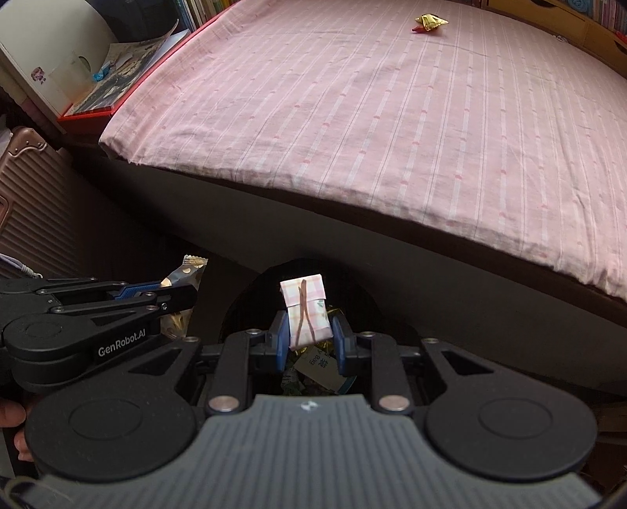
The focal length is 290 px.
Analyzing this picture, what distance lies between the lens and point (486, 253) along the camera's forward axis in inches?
8.14

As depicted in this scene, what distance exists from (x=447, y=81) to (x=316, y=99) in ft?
0.514

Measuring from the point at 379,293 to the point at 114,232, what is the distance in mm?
640

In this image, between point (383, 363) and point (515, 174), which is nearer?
point (383, 363)

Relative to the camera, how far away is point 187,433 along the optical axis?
1.76 inches

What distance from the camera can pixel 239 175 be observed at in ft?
0.871

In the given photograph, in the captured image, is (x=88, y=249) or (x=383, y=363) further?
(x=88, y=249)

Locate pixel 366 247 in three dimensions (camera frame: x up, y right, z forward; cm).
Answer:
(0.5, 7.7, 39.5)

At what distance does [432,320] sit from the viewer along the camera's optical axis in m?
0.577

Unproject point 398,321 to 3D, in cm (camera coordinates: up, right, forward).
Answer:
(-17.7, 21.8, 69.1)

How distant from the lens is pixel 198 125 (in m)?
0.307

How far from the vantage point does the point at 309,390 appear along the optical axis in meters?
0.539

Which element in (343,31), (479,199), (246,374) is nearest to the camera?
(246,374)

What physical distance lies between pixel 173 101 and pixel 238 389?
41.7 cm

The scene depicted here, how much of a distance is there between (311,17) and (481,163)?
1.336 feet

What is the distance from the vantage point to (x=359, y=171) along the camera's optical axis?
238 millimetres

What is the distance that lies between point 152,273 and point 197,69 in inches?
24.02

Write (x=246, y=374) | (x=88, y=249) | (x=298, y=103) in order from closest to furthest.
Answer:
(x=246, y=374)
(x=298, y=103)
(x=88, y=249)

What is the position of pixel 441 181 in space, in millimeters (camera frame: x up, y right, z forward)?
(58, 109, 221)

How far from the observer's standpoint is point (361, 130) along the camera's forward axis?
25.7cm

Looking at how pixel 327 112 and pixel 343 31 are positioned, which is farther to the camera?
pixel 343 31

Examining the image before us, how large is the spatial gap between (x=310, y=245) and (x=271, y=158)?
0.237 metres

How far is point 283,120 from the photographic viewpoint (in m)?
0.280
